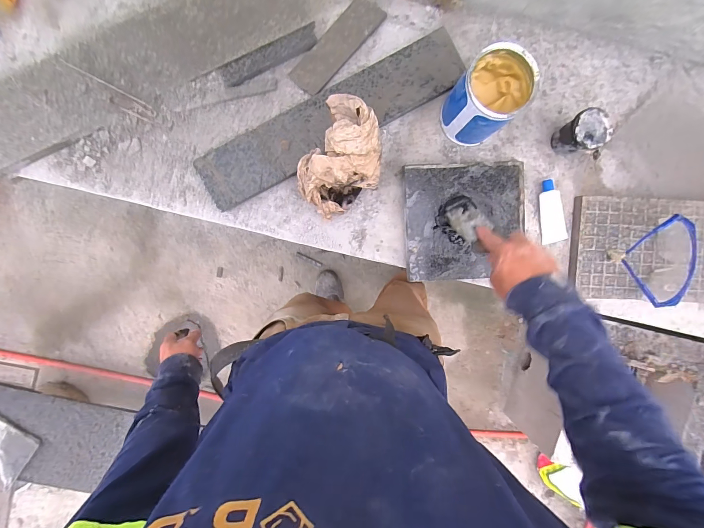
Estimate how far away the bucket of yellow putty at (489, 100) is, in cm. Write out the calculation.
Endpoints: (527, 51), (449, 139)
Real size ≈ 18.1 cm
Size in pixels = √((527 - 449)² + (139 - 51)²) = 118 px
Focal length ≈ 320 px
Depth = focal length × real size / size in pixels = 320 × 18.1 / 118 = 49.1 cm
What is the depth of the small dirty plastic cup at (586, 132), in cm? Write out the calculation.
Endpoints: (556, 151), (605, 111)
Real size ≈ 10.7 cm
Size in pixels = √((605 - 556)² + (151 - 111)²) = 63 px
Depth = focal length × real size / size in pixels = 320 × 10.7 / 63 = 54.3 cm
